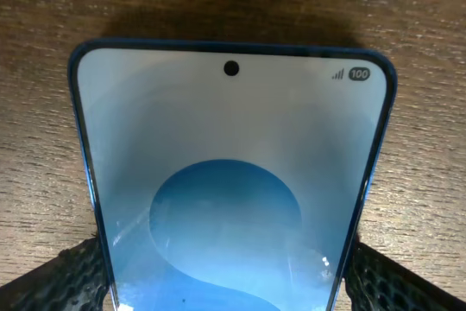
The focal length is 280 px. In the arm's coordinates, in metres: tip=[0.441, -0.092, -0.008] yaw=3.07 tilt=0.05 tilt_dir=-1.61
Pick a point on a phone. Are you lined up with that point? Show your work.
Phone: at (230, 173)
Where the gripper would land: (230, 255)
Gap right in the picture ≈ -0.001 m
Gap up in the picture ≈ 0.036 m
Picture right, in the arm's axes = (cos(yaw), sin(yaw)) = (cos(3.07), sin(3.07)) = (-0.997, 0.072)
Picture up, in the arm's axes = (-sin(yaw), cos(yaw)) = (-0.072, -0.997)
Move = gap right · picture right + gap up · picture up = -0.001 · (-0.997, 0.072) + 0.036 · (-0.072, -0.997) = (-0.002, -0.036) m
New position = tip + move = (0.441, -0.092) + (-0.002, -0.036) = (0.439, -0.128) m
Distance to move = √((-0.002)² + (-0.036)²) = 0.036 m
Lined up (within 0.02 m)? 0.036 ≥ 0.02, so no
